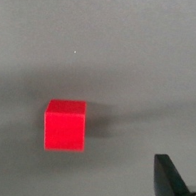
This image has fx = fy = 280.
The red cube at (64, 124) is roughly 1.4 inches across.
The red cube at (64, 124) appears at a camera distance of 9.3 inches.
